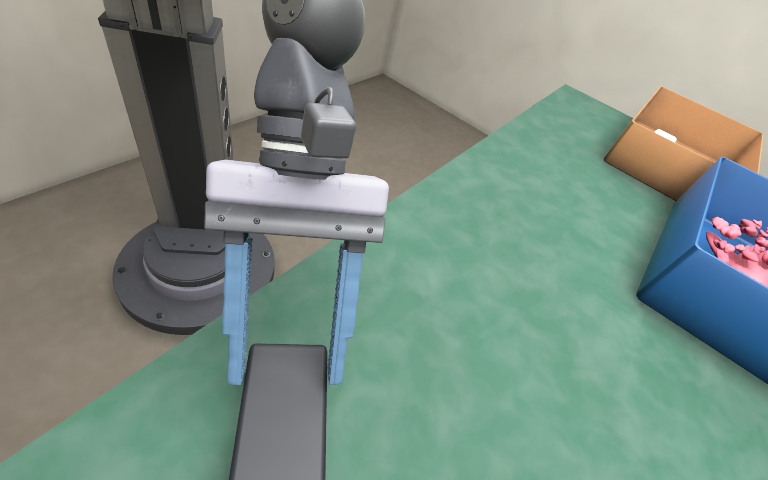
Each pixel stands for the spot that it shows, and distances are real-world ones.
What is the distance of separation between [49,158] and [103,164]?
0.577 feet

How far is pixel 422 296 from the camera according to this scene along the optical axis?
0.513 metres

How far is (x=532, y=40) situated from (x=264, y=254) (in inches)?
65.09

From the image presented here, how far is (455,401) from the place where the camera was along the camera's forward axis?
0.428 m

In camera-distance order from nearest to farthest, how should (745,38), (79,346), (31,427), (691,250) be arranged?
1. (691,250)
2. (31,427)
3. (79,346)
4. (745,38)

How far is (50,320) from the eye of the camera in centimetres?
111.7

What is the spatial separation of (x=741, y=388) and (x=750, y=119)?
5.280 feet

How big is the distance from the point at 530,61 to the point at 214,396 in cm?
213.5

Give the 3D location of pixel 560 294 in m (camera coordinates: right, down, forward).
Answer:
(0.254, 0.078, 0.567)

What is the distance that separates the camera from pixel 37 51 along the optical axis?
3.859ft

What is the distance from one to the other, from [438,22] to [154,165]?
1.791m

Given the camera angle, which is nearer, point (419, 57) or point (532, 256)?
point (532, 256)

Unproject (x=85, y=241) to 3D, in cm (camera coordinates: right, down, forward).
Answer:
(-99.2, 0.5, 131.0)

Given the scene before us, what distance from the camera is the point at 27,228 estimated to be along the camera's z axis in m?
1.298

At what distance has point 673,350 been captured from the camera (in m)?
0.540

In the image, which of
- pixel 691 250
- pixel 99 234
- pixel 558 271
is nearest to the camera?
pixel 691 250

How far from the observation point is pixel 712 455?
0.447m

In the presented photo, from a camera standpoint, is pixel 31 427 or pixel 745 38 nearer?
pixel 31 427

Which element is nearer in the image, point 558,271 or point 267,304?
point 267,304

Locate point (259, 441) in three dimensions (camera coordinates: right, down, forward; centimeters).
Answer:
(-9.7, 15.7, 30.7)

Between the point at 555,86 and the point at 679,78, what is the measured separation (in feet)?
1.666

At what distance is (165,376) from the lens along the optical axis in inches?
15.12

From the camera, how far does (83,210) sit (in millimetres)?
1391
